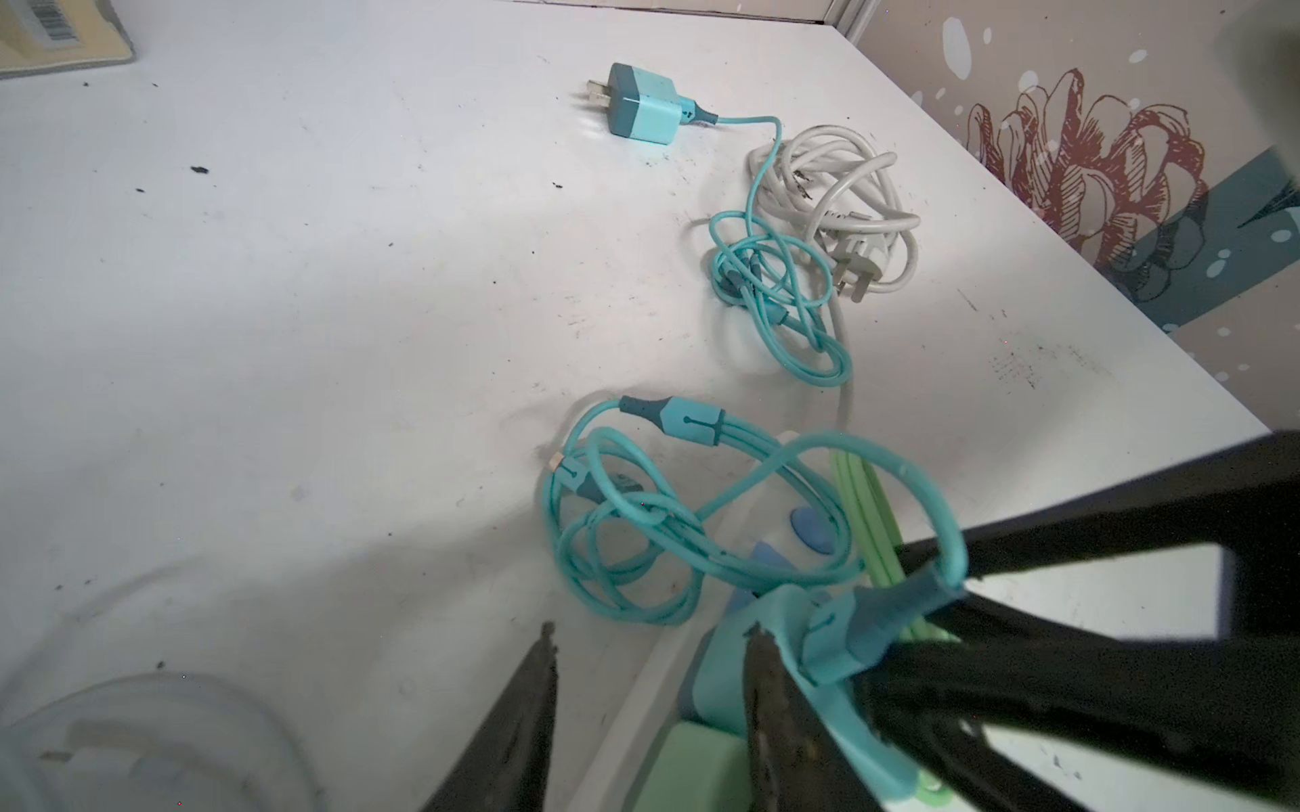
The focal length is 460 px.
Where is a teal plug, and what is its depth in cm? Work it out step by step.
Location: (647, 111)
Endpoints: (641, 139), (660, 75)
Size in pixels = √((660 − 641)² + (139 − 75)²) = 67 px
Actual size ≈ 4.3 cm
Depth = focal length × actual size ÷ size in pixels = 460 × 4.3 ÷ 67 = 29.5 cm
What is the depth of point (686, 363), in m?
0.232
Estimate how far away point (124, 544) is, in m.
0.134
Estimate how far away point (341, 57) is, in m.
0.268
